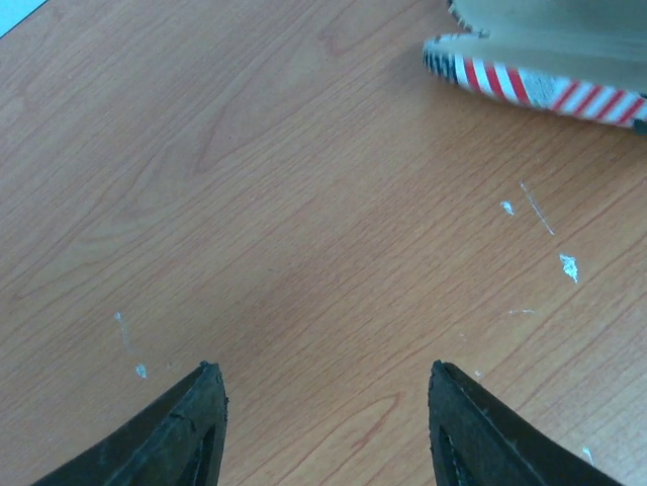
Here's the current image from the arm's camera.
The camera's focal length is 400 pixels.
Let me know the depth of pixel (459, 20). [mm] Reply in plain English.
The depth of pixel (459, 20) is 224 mm.
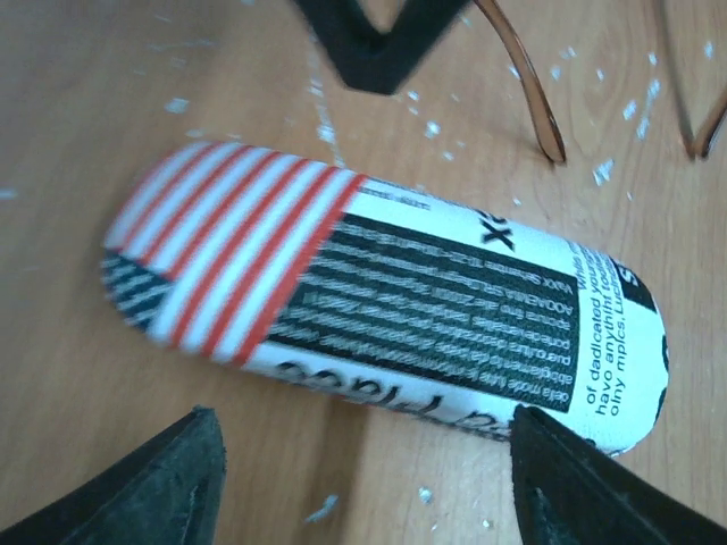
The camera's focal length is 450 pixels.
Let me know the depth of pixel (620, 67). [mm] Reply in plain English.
The depth of pixel (620, 67) is 191 mm.
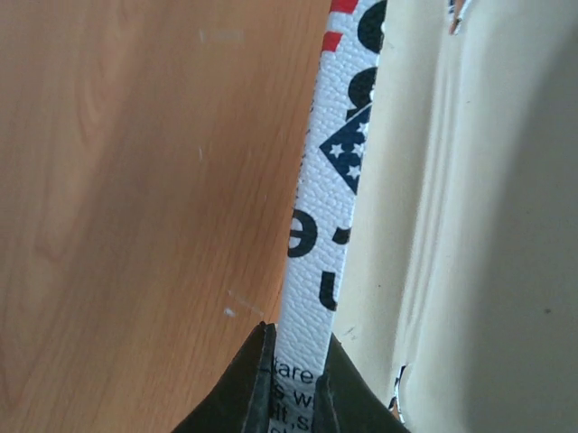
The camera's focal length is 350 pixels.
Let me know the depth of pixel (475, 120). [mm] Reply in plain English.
The depth of pixel (475, 120) is 249 mm.
